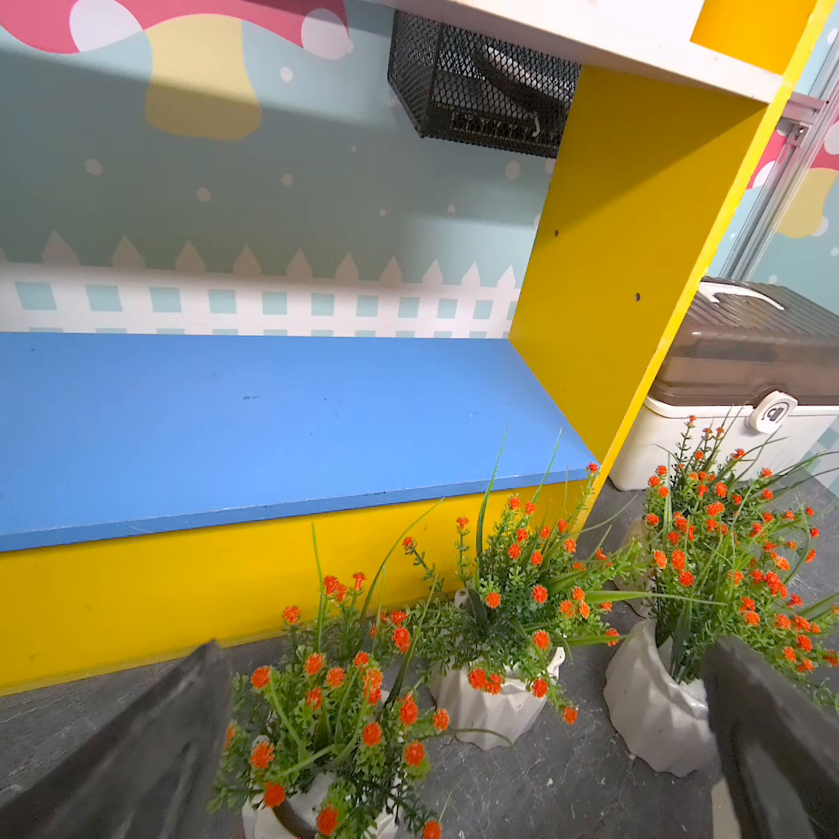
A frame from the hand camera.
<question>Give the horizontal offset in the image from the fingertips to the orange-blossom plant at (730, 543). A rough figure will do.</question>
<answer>It's 7 in to the right.</answer>
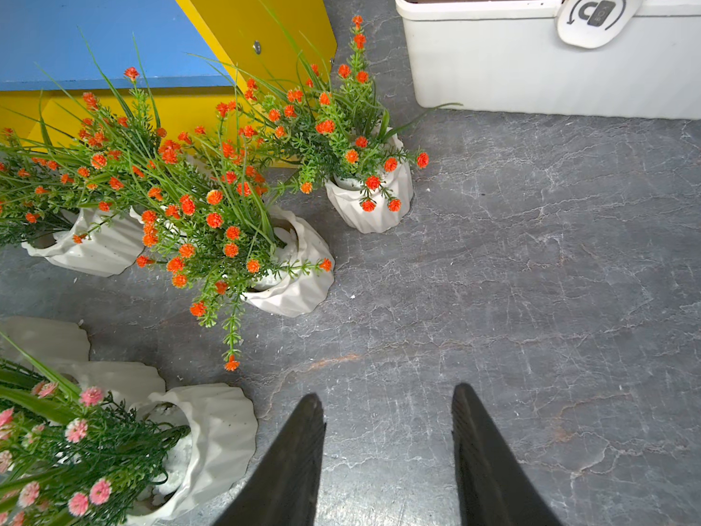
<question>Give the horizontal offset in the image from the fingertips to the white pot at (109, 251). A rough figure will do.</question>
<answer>It's 13 in to the left.</answer>
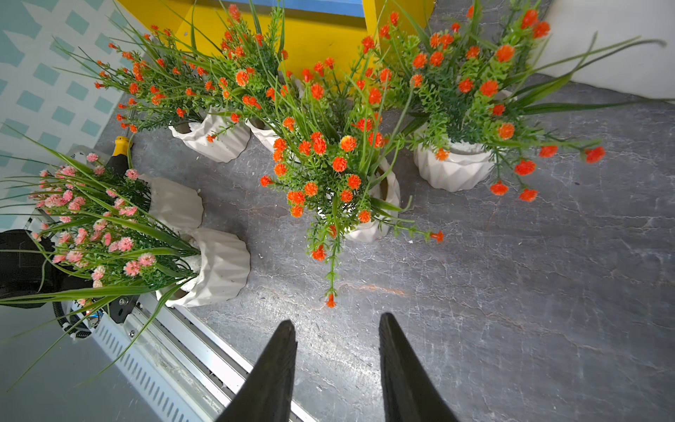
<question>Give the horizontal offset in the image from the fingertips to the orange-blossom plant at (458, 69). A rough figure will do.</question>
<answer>It's 3 in to the right.</answer>
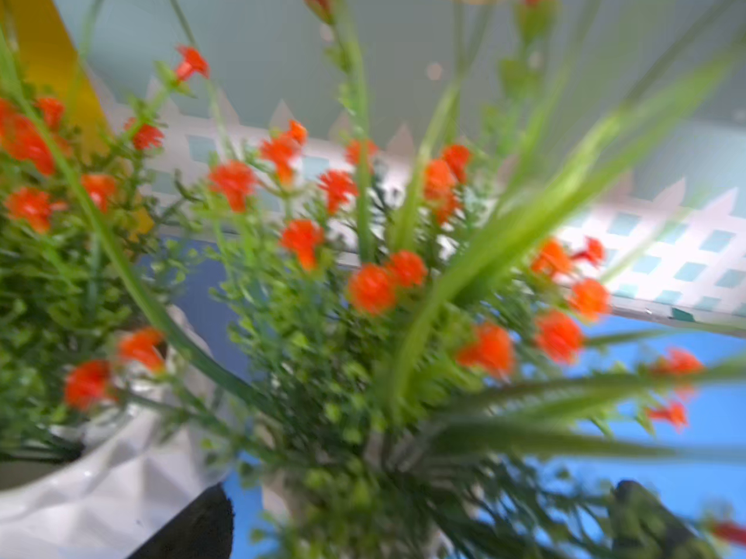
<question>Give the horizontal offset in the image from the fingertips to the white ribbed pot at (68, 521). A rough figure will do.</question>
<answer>It's 4 in to the left.</answer>
